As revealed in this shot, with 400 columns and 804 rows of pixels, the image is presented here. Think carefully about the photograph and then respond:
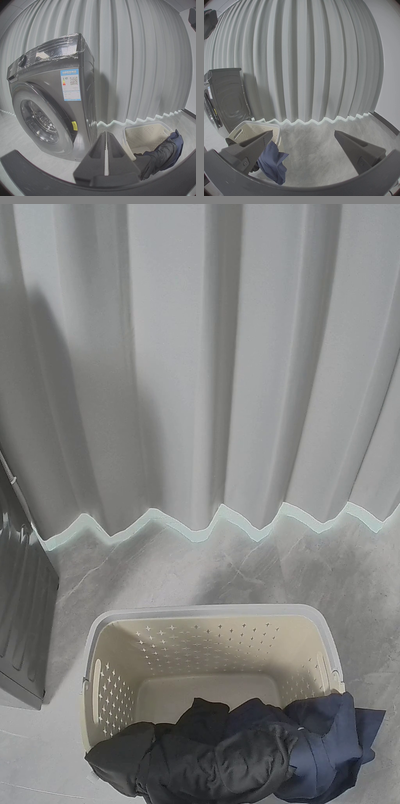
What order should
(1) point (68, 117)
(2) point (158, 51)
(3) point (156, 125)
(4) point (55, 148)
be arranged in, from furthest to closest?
(2) point (158, 51) → (3) point (156, 125) → (4) point (55, 148) → (1) point (68, 117)

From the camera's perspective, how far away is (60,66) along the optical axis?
197mm

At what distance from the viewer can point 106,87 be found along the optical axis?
76.0 cm

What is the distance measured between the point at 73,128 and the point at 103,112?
640 mm

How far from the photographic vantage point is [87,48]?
0.836 feet

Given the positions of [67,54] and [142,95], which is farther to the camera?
[142,95]

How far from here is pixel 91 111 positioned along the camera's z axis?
38.5 centimetres

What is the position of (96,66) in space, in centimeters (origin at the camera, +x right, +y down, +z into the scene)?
(-2.5, -35.0, 70.1)

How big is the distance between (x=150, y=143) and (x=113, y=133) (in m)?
0.45

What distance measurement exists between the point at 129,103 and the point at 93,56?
2.537ft

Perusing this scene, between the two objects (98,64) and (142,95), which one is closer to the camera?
(98,64)

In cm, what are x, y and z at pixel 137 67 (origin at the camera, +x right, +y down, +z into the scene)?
(48.5, -37.5, 68.8)

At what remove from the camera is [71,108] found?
0.25 metres

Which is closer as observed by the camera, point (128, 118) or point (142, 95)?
point (142, 95)

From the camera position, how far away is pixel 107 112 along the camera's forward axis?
2.773 feet

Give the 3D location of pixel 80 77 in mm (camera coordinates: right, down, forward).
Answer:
(-58, -66, 214)

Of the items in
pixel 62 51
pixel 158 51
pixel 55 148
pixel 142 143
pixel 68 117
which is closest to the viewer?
pixel 62 51

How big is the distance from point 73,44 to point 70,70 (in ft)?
0.27

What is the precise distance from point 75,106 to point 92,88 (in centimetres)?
23.9

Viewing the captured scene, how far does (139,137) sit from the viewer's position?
465 mm

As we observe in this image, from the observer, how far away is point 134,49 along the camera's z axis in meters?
0.62

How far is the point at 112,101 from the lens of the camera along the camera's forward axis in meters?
0.83

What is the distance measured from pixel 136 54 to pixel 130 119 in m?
0.93
